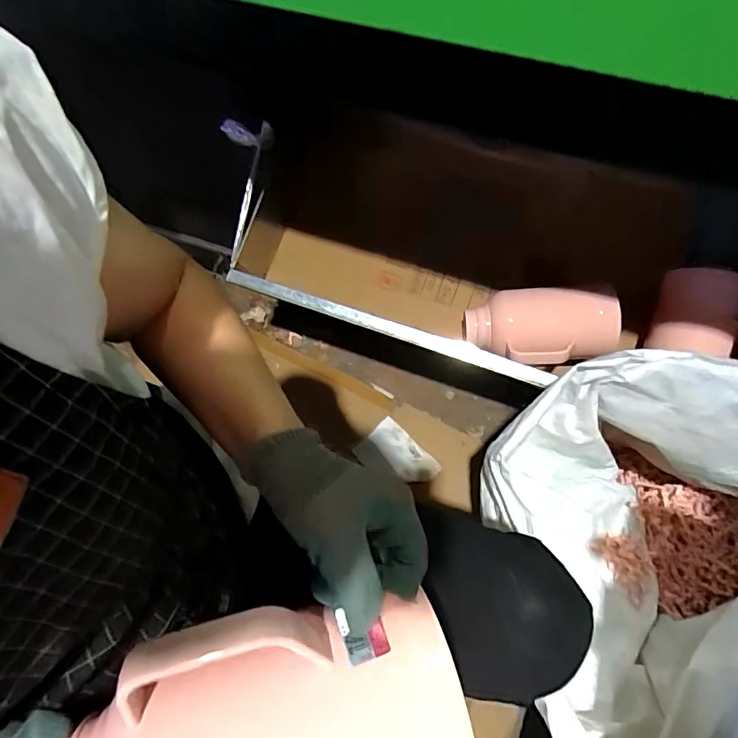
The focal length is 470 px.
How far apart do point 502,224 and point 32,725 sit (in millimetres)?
865

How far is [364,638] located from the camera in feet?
0.934

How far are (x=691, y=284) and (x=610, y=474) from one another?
32.0 centimetres

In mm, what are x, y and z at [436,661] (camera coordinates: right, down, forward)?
(41, 180, 290)

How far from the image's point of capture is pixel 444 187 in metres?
0.832

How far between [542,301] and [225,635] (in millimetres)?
661

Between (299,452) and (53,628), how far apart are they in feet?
0.536

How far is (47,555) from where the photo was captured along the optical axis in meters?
0.242

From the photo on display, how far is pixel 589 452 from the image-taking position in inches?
26.86

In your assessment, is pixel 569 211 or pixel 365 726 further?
pixel 569 211

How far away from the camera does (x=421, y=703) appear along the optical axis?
0.934 ft

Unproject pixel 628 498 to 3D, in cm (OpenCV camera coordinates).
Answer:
(38.2, 19.1, 69.6)

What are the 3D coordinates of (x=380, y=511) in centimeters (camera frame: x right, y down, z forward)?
(0.7, 9.1, 30.3)

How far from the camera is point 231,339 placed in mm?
365

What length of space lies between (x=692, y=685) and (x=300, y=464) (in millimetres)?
569

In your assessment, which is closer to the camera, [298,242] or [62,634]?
[62,634]

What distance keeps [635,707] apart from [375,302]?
2.265 feet

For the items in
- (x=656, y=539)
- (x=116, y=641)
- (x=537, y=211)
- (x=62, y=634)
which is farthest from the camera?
(x=537, y=211)

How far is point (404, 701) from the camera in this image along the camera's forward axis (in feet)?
0.940

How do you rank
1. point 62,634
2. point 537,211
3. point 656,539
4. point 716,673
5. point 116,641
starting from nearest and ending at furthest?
point 62,634
point 116,641
point 716,673
point 656,539
point 537,211

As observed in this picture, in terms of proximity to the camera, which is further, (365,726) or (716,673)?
(716,673)

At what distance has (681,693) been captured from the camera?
54.5 centimetres

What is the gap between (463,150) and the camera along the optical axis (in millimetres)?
758
